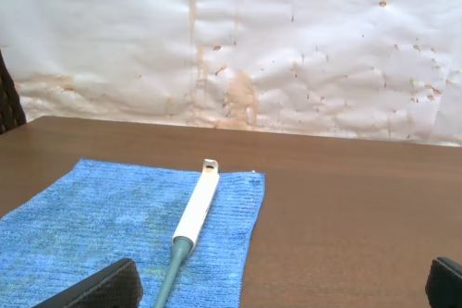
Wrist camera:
Is the cloth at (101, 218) left or right of the gripper, and by how much in centimetres? Reply in plain English.
=> Best guess: 22.7 centimetres to the left.
Estimate how far from the lens the cloth is. Report lengths in centimetres. Reply in plain English.
=> Roughly 36.1 centimetres.
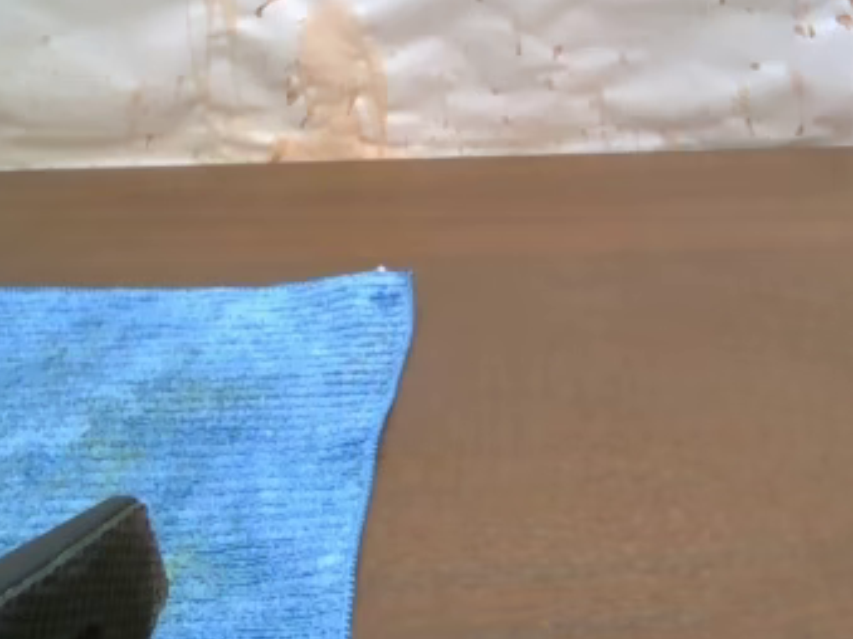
Is the cloth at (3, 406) left or right of the gripper, and by how much in centimetres? Reply in plain English.
=> Best guess: 25.7 centimetres to the left.
Estimate how far from the lens the cloth is. Report lengths in centimetres. Reply in plain English.
=> Roughly 37.2 centimetres.
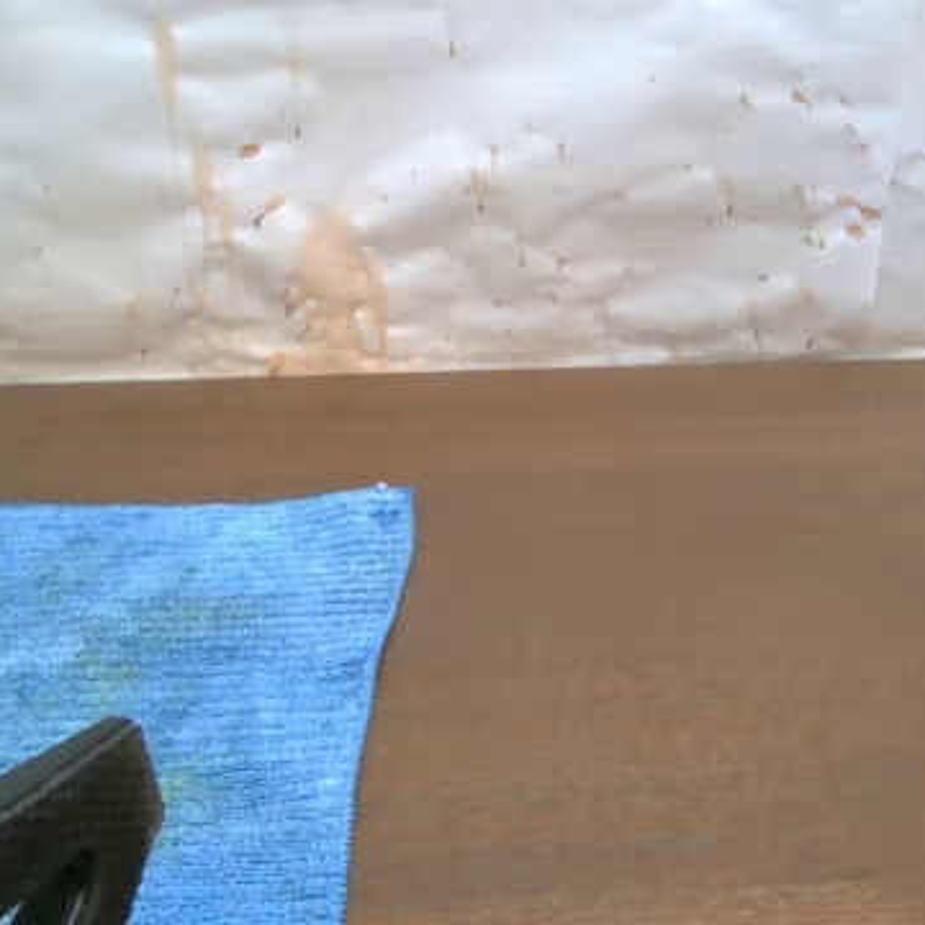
Is the cloth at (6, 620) left or right of the gripper, and by how much in centimetres? Reply in plain English.
=> Best guess: 25.5 centimetres to the left.
Estimate how far from the lens the cloth is. Report lengths in centimetres. Reply in plain English.
=> Roughly 37.6 centimetres.
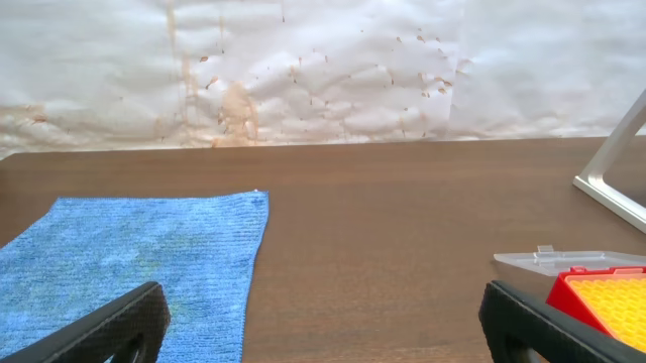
Is the cloth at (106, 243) left or right of the gripper, and by how much in centimetres? Reply in plain English.
=> Best guess: 25.7 centimetres to the left.
Estimate how far from the lens the cloth is. Report lengths in centimetres. Reply in plain English.
=> Roughly 37.6 centimetres.
